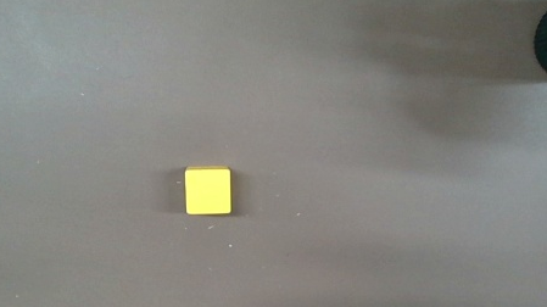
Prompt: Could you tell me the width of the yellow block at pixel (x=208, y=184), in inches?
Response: 2.0 in

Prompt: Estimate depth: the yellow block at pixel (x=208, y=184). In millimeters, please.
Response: 530 mm

